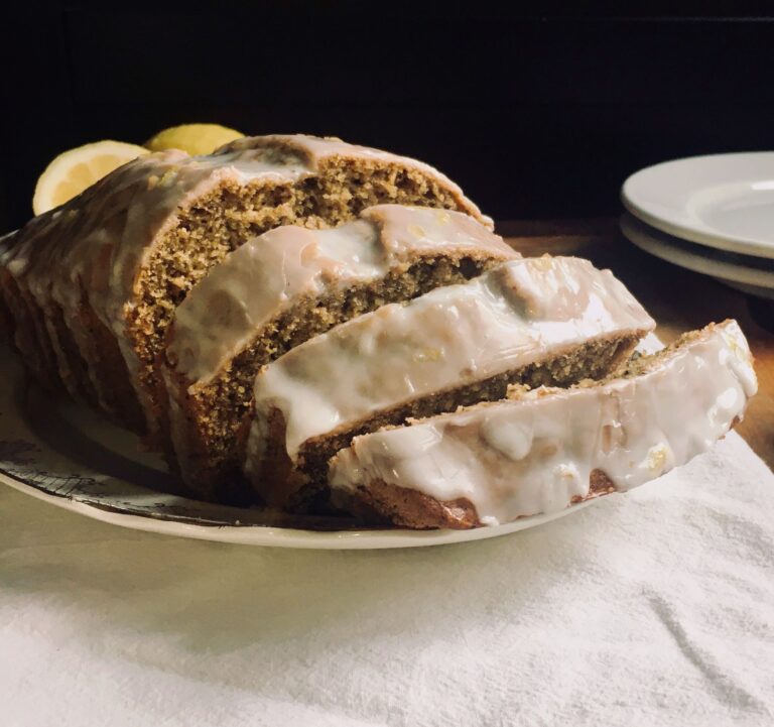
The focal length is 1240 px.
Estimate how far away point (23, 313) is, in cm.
40.8
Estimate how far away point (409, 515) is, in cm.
30.8
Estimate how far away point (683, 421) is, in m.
0.331
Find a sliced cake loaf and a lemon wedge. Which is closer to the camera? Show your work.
Sliced cake loaf: at (550, 442), depth ≈ 31.4 cm
Lemon wedge: at (80, 171), depth ≈ 51.5 cm
Compare the depths: 31.4 < 51.5
Answer: sliced cake loaf
